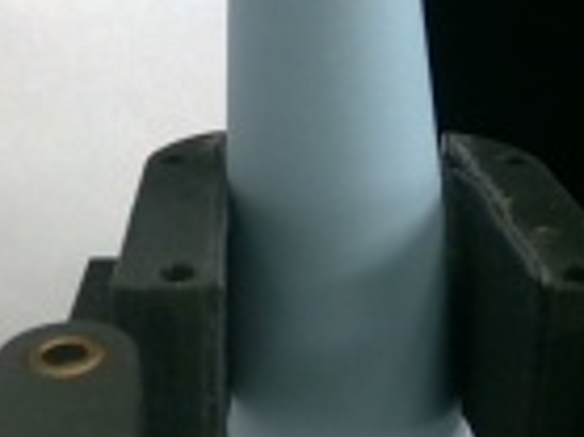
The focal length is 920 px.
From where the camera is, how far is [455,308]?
10.2cm

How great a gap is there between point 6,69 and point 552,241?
0.672 ft

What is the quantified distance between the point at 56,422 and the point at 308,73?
0.147ft

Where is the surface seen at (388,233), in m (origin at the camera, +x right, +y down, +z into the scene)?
(0.010, 0.001, 0.095)

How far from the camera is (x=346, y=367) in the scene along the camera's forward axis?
94mm

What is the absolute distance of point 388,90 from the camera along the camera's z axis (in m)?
0.095

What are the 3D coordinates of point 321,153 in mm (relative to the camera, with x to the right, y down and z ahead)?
(3, -7, 93)

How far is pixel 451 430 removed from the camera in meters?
0.099

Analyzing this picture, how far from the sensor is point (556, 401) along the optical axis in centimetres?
8.0

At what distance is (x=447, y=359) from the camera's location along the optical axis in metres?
0.099

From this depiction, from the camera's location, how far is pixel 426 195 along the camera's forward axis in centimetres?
9.7

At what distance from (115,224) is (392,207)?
158 millimetres

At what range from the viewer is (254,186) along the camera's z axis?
0.095 meters

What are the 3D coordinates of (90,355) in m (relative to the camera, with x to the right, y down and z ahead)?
(-0.016, 0.011, 0.073)

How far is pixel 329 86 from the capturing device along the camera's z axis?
9.3cm
